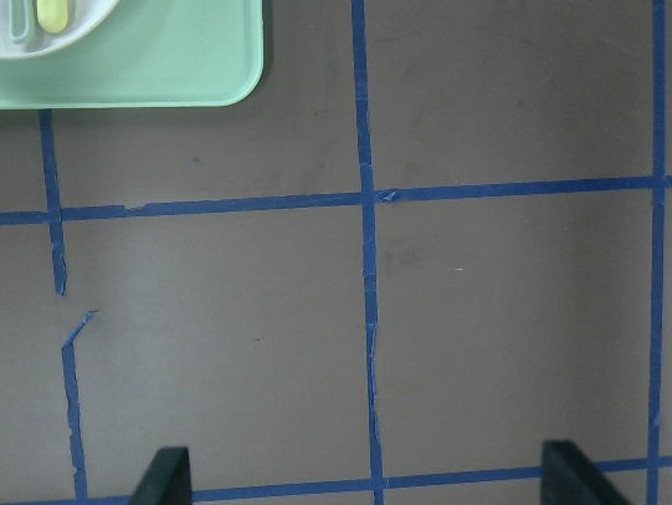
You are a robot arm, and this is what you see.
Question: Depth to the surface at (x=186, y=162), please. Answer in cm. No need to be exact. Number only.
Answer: 44

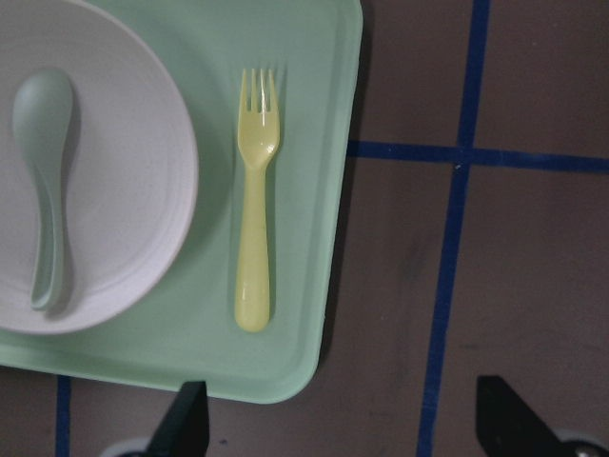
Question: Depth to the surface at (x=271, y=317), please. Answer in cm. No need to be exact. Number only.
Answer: 28

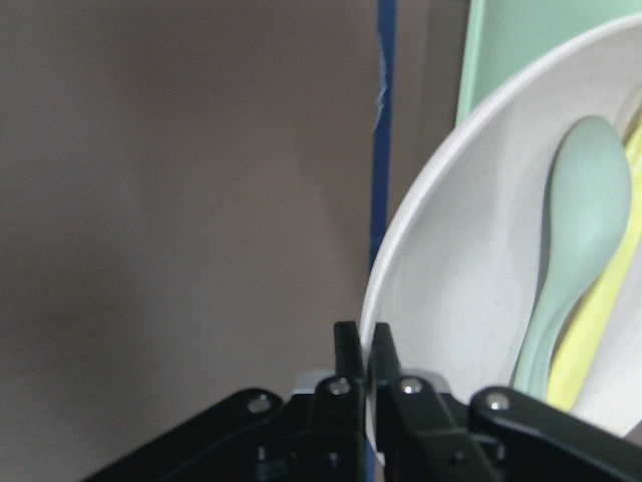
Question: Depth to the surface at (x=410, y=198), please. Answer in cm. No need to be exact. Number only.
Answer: 14

